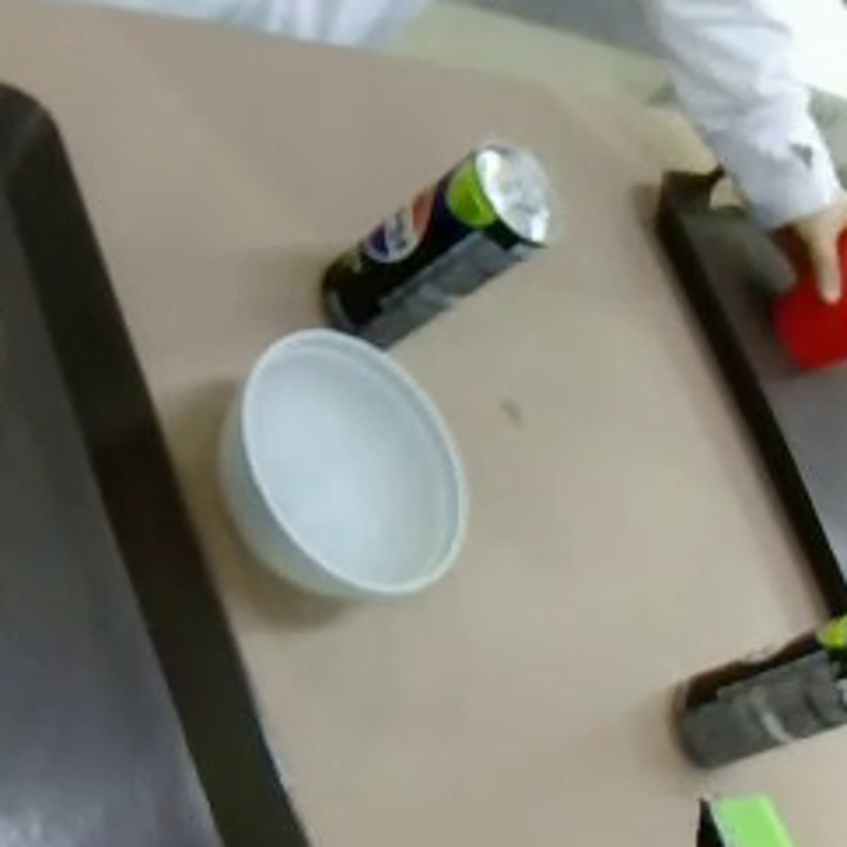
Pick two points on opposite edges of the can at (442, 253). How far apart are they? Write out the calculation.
Real size ~ 4.7 cm
Opposite edges: (406, 207), (471, 290)
Apparent size = sqrt((471 - 406)**2 + (290 - 207)**2) = 105 px
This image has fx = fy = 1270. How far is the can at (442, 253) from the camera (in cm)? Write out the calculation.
Distance from the camera = focal length * real size / apparent size = 1270 * 4.7 / 105 = 56.8 cm
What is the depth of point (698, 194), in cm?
90.4
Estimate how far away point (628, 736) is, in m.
0.603
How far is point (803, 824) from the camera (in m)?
0.665
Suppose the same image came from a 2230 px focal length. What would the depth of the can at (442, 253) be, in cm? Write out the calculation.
Distance from the camera = focal length * real size / apparent size = 2230 * 4.7 / 105 = 99.8 cm
